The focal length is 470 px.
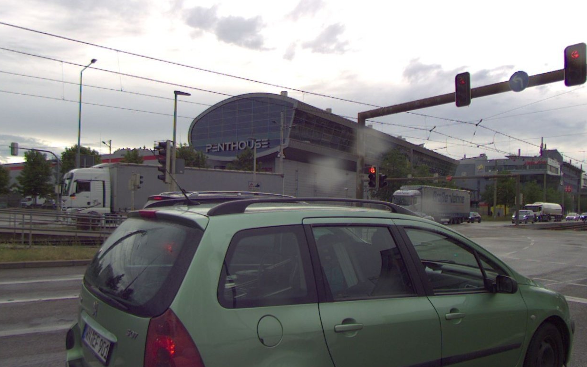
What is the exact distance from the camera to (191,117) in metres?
77.5

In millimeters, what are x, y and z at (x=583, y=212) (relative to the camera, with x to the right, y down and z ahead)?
(5983, 606, 10468)

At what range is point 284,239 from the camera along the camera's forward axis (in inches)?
119

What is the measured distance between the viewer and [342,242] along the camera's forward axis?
119 inches

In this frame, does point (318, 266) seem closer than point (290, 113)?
Yes

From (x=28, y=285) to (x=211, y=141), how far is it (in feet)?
225

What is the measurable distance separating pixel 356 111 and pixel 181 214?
18.4m

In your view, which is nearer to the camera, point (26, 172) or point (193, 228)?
point (193, 228)

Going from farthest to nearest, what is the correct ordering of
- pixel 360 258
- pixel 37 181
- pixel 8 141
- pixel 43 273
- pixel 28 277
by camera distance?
pixel 37 181 > pixel 8 141 > pixel 43 273 > pixel 28 277 > pixel 360 258

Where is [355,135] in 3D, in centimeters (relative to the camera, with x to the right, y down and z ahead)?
(258, -193, 2019)

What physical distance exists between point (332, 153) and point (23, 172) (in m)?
49.8

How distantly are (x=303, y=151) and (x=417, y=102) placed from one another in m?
56.7

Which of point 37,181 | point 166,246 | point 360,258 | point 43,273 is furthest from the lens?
point 37,181

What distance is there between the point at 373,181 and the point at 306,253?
16.8m

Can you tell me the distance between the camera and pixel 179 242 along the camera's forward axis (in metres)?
2.20

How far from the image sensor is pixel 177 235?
88.1 inches

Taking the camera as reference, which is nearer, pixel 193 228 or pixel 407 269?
pixel 193 228

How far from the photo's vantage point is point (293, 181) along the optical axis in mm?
77138

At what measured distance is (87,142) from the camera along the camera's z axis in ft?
228

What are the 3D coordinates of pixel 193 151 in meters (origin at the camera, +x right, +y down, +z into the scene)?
(-14.08, -4.27, 65.09)

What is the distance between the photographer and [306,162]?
80.4 m

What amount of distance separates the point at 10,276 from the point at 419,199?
48.1 meters

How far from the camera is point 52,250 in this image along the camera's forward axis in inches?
407
